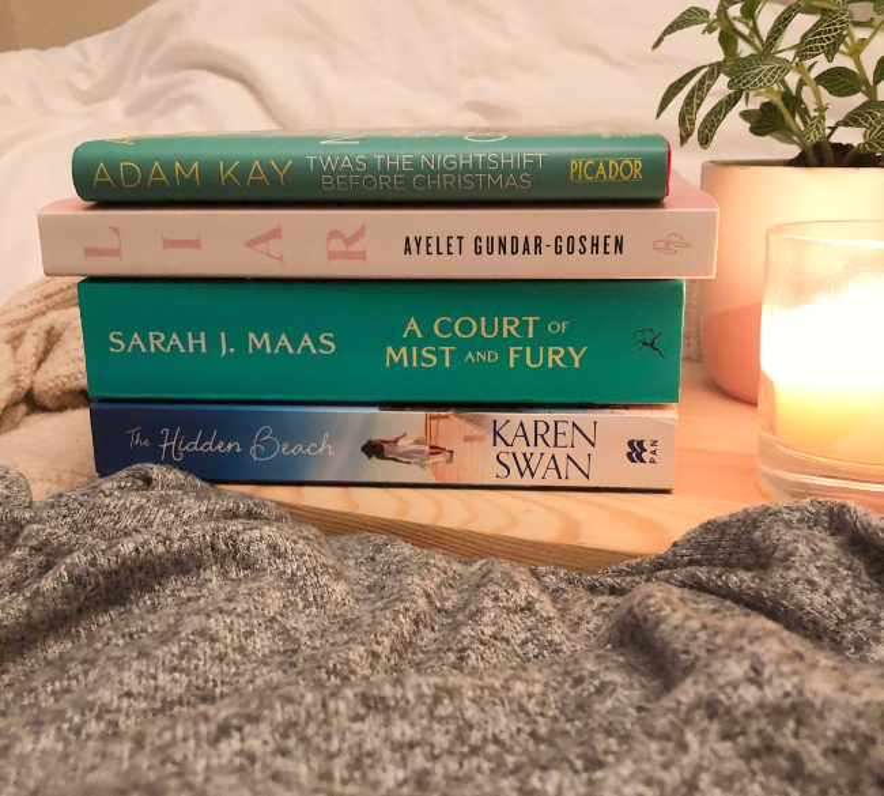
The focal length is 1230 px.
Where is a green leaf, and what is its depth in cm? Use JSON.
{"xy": [697, 101], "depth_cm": 46.5}
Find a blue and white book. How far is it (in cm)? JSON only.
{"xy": [393, 442], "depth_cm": 41.6}
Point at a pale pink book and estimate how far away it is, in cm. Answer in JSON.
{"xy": [386, 238], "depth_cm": 39.4}
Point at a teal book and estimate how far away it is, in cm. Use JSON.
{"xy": [385, 340], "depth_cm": 40.8}
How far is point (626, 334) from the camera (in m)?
0.40
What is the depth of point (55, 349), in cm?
49.6
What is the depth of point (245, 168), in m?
0.39
